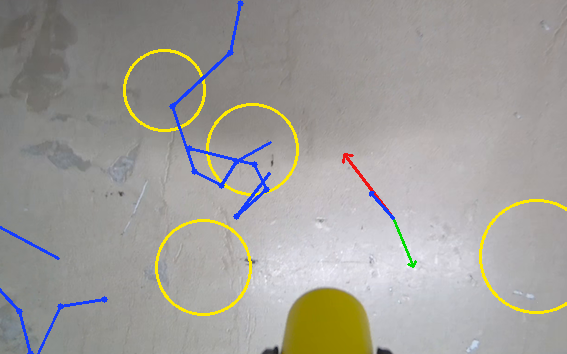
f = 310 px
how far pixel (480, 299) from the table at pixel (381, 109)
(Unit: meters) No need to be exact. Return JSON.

{"result_m": 0.14}

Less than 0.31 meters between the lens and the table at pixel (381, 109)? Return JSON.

{"result": true}

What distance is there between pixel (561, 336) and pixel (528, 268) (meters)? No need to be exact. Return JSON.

{"result_m": 0.06}

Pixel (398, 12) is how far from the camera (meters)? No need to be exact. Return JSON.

{"result_m": 0.18}

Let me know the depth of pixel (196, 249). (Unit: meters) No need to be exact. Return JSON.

{"result_m": 0.22}

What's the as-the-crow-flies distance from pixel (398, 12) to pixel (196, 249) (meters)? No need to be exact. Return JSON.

{"result_m": 0.19}

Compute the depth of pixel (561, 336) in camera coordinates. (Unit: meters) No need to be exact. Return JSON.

{"result_m": 0.20}

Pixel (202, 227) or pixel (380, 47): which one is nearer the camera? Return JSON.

{"result": "pixel (380, 47)"}

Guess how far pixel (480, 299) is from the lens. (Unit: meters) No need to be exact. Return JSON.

{"result_m": 0.20}

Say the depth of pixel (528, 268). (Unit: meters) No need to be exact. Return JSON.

{"result_m": 0.20}

